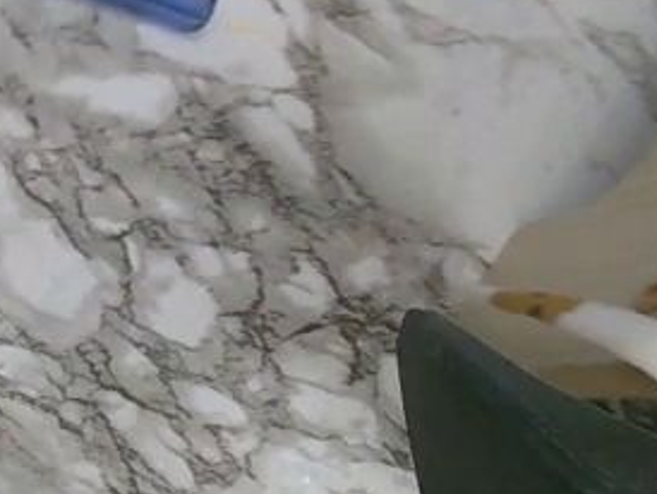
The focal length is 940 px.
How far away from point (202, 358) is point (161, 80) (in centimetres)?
9.3

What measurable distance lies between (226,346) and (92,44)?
0.354 feet

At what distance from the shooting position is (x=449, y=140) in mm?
355

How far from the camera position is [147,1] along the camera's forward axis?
29.6 cm

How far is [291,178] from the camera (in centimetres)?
32.3

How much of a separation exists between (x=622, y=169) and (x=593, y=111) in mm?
25

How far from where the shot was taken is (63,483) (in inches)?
10.76

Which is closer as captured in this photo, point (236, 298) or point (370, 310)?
point (236, 298)

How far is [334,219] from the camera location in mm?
328

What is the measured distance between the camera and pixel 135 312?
0.956 feet

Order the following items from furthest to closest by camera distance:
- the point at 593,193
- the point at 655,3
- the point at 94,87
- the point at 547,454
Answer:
the point at 655,3 > the point at 593,193 > the point at 94,87 > the point at 547,454

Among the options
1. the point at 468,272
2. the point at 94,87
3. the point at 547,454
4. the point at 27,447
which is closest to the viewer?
the point at 547,454

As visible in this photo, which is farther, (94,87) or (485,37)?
(485,37)

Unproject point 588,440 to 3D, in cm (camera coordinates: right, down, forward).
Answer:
(2.5, 1.9, 9.6)

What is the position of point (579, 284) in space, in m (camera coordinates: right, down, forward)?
(0.073, 0.011, 0.291)

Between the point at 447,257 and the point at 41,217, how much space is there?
0.477 ft

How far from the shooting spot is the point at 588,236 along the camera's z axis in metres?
0.312

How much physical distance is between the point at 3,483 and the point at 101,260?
0.073m

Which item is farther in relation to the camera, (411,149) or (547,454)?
(411,149)

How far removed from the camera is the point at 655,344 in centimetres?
22.5

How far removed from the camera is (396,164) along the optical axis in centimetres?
34.3

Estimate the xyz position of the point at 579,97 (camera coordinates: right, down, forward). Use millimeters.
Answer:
(98, -60, 386)

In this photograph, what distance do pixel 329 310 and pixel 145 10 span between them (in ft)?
0.385
